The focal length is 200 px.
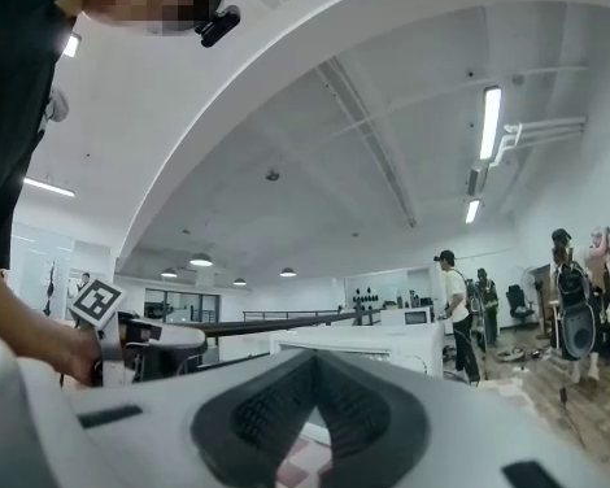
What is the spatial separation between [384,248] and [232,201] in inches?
172.26

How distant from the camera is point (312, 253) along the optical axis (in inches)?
253.77

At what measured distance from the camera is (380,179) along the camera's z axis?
3.732 meters

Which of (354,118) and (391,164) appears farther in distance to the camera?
(391,164)

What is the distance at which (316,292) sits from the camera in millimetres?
5891

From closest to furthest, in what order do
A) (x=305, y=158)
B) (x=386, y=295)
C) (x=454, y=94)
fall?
(x=454, y=94) < (x=305, y=158) < (x=386, y=295)

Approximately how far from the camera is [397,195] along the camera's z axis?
407.8 centimetres

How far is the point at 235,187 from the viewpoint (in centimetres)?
401.7

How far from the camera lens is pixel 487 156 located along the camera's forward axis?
195.9 centimetres

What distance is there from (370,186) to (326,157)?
1.283m

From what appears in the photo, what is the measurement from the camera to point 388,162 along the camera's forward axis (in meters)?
2.995

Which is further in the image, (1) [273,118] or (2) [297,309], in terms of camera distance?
(2) [297,309]

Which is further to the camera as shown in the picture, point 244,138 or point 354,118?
point 244,138

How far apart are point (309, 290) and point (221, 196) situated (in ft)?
12.013

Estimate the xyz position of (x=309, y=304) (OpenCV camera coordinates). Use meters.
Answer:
(0.124, 1.853, 5.832)

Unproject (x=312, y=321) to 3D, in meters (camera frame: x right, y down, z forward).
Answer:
(0.059, 0.711, 1.719)

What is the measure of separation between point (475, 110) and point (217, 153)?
13.159 ft

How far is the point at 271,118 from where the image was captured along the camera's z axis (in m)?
2.513

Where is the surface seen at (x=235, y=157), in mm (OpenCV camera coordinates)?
(-1210, -1499, 3211)

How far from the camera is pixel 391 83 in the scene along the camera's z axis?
6.100ft

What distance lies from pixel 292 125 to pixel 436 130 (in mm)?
2157

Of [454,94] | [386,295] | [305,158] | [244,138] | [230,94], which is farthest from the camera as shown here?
[386,295]

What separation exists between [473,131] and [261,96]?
322.8cm
